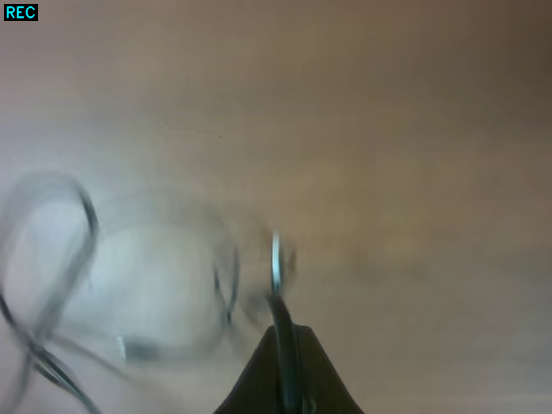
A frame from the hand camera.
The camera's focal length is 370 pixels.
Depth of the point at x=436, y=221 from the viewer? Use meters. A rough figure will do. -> 0.32
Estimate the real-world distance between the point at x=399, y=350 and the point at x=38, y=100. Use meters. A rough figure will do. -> 0.44
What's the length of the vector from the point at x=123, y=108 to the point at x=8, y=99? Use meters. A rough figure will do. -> 0.14
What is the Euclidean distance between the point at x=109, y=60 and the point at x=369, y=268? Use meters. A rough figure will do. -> 0.35
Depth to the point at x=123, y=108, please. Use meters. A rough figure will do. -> 0.39
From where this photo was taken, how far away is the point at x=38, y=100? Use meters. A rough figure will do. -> 0.41
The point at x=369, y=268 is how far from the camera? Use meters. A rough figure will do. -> 0.32
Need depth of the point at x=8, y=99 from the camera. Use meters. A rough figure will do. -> 0.42
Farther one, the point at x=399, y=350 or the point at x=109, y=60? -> point at x=109, y=60
